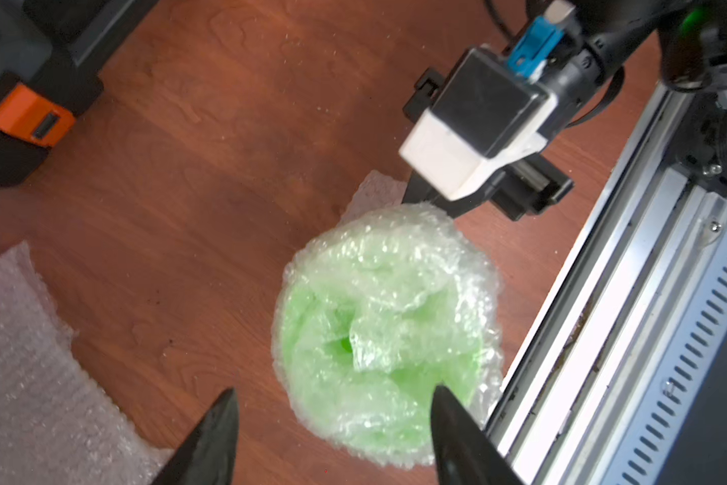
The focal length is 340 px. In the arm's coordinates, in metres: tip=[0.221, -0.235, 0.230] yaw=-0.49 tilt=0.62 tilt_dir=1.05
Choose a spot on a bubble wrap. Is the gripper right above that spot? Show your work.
Bubble wrap: at (387, 303)
Where the gripper would land: (337, 344)
Error right in the picture ~ 0.021 m
Error up in the picture ~ 0.018 m
Picture right, in the arm's axes = (cos(yaw), sin(yaw)) = (cos(-0.49), sin(-0.49)) = (0.882, -0.471)
Picture up, in the arm's axes = (-sin(yaw), cos(yaw)) = (0.471, 0.882)
Move = error right * picture right + error up * picture up = 0.021 * (0.882, -0.471) + 0.018 * (0.471, 0.882) = (0.027, 0.006) m
Target = tip + move = (0.221, -0.235) + (0.027, 0.006) = (0.248, -0.229) m
Length of the move = sqrt(0.027**2 + 0.006**2) = 0.028 m
Lined up (within 0.02 m)? 0.028 >= 0.02, so no
